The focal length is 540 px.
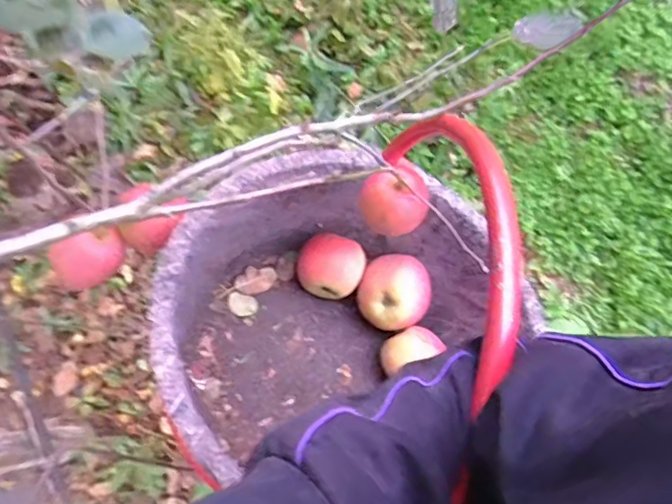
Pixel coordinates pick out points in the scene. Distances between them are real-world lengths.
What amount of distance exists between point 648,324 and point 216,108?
1.271 meters

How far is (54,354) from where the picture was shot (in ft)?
4.429

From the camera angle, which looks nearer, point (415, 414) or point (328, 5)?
point (415, 414)

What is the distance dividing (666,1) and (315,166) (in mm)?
1449

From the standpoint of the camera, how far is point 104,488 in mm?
1272

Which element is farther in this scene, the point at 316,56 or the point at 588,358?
the point at 316,56

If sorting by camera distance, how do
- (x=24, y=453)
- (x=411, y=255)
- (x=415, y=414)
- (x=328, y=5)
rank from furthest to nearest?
1. (x=328, y=5)
2. (x=24, y=453)
3. (x=411, y=255)
4. (x=415, y=414)

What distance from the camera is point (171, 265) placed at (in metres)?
0.454

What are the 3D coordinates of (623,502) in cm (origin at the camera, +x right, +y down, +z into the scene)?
(10.1, 8.8, 18.6)

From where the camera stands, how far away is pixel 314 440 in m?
0.264

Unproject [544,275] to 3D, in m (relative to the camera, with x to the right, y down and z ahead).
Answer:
(0.566, 0.064, 1.436)

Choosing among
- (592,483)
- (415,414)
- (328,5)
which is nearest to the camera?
(592,483)

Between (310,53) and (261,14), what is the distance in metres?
0.237

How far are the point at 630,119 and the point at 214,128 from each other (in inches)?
45.44

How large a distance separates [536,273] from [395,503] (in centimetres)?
127.7

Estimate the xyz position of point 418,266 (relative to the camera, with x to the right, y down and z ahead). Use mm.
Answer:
(101, 18, 658)

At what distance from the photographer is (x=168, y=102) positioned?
55.72 inches

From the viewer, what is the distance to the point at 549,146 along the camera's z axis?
4.794ft

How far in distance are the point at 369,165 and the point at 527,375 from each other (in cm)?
33.0

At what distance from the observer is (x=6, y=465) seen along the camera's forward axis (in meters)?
0.976

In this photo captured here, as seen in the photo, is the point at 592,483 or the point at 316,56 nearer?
the point at 592,483

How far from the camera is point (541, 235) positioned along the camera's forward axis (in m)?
1.419

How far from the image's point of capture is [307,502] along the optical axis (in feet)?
0.773
